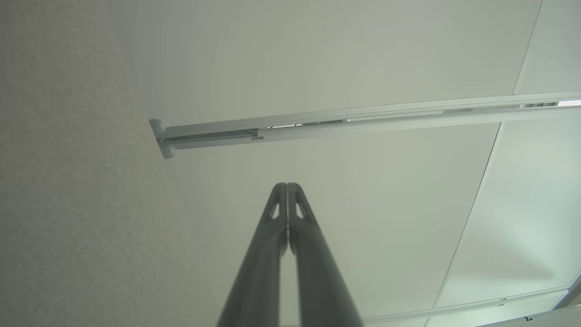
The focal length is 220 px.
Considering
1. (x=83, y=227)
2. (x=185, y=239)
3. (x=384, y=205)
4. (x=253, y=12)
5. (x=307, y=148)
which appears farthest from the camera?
(x=384, y=205)

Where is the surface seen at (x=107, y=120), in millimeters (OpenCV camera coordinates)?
(-190, -56, 227)

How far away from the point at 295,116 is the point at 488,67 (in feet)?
1.738

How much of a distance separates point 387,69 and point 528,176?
694mm

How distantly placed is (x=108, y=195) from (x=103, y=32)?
184 mm

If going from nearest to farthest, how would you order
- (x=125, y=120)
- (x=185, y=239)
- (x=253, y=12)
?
(x=125, y=120), (x=185, y=239), (x=253, y=12)

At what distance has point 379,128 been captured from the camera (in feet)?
2.058

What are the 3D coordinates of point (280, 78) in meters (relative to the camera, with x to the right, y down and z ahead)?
(-0.023, -0.242, 0.565)

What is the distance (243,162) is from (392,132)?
45.2 cm

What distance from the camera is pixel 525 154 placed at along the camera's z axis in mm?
716

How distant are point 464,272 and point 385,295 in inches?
14.70

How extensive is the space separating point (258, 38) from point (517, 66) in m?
0.693

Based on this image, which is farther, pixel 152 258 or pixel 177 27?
pixel 177 27

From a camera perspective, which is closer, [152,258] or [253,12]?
[152,258]

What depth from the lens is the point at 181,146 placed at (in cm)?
64.1

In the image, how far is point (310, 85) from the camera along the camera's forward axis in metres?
0.578

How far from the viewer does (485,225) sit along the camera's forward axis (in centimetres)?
86.0

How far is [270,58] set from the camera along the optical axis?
540 millimetres

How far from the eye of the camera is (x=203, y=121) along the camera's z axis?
60.3 cm

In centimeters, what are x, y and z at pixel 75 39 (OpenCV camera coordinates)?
(-19.7, -12.5, 19.4)

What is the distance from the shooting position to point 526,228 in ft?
2.899

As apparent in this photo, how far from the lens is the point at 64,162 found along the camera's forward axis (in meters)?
0.170

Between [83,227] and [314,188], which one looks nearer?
[83,227]
